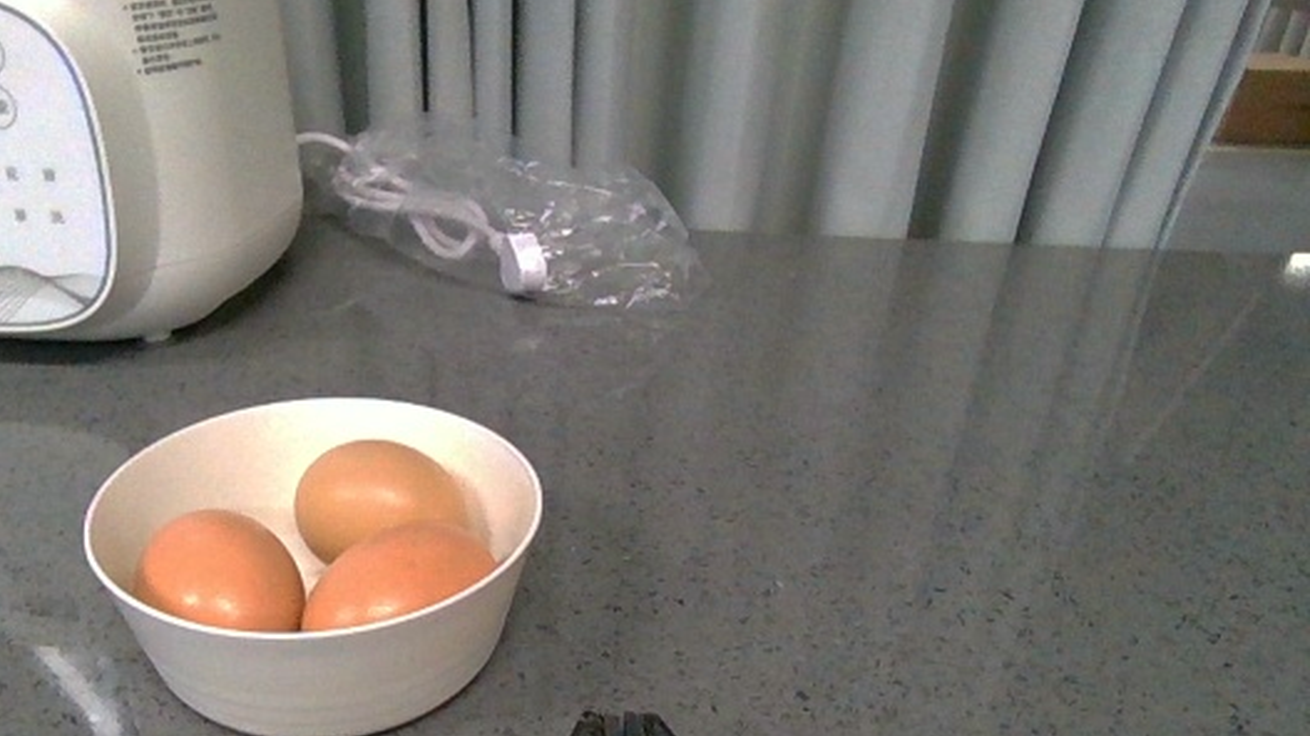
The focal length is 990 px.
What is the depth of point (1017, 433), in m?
0.412
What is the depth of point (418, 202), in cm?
59.8
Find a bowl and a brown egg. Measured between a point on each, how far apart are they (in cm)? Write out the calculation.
Bowl: pixel (302, 687), depth ≈ 22.8 cm
Brown egg: pixel (212, 568), depth ≈ 24.5 cm
Offset across the image ≈ 3.7 cm
Depth offset = 24.5 - 22.8 = 1.7 cm
Total distance = sqrt(offset across the image^2 + depth offset^2) = sqrt(3.7^2 + 1.7^2) = 4.1 cm
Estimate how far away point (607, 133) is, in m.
0.632
